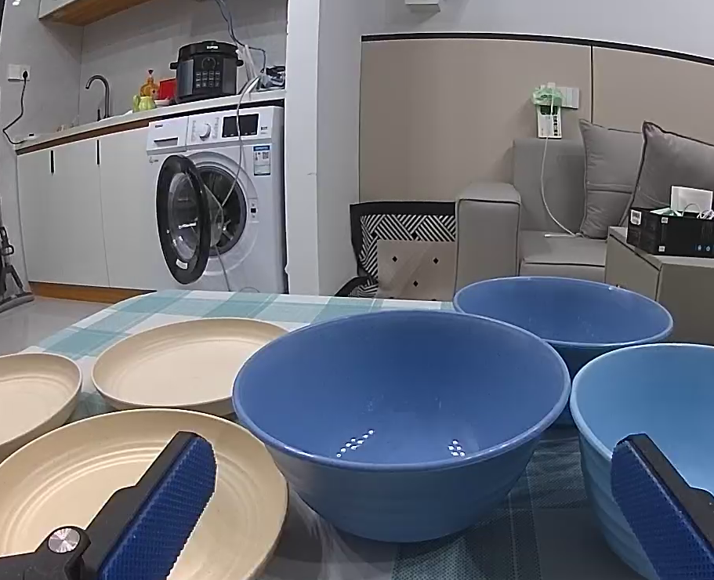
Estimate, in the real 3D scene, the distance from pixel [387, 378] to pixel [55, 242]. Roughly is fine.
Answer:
Approximately 261 centimetres.
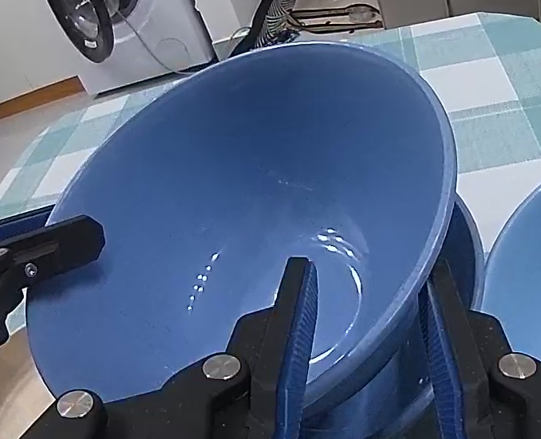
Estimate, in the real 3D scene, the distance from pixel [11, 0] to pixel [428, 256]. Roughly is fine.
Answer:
Approximately 225 centimetres.
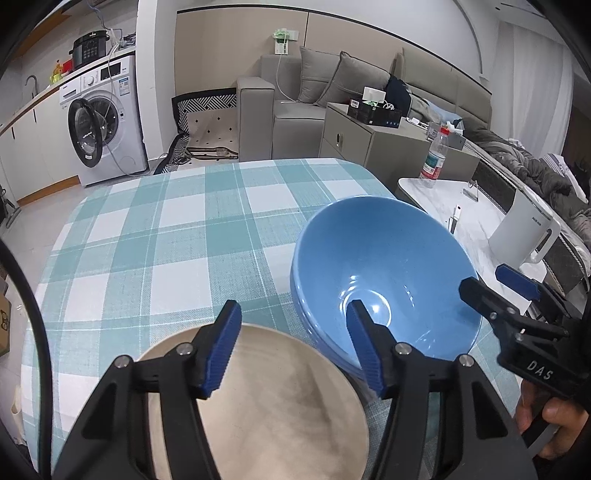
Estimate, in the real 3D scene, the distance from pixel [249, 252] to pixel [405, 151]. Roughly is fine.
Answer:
Approximately 72 centimetres.
